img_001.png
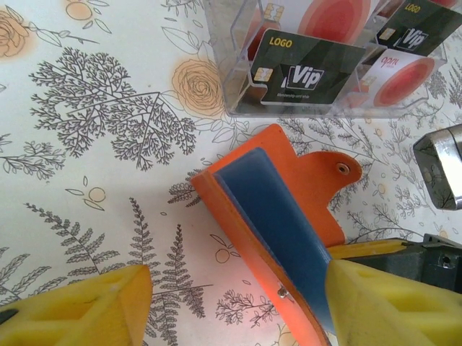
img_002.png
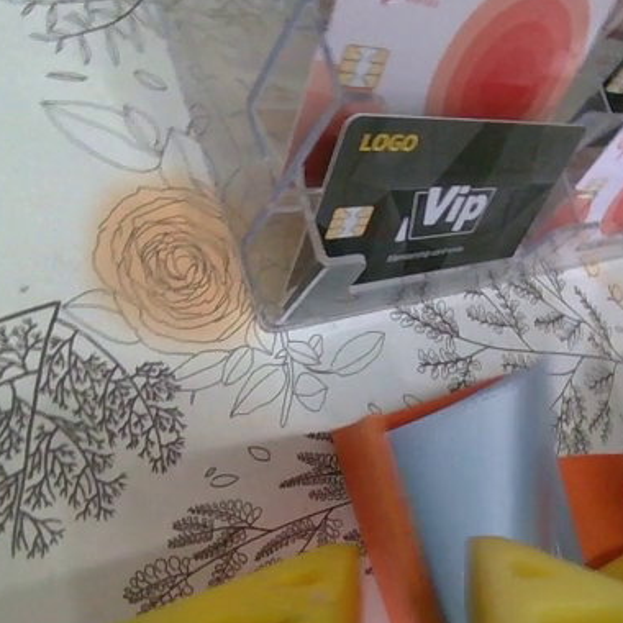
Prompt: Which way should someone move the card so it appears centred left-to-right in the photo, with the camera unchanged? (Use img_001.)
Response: left

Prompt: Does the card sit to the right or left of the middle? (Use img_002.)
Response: right

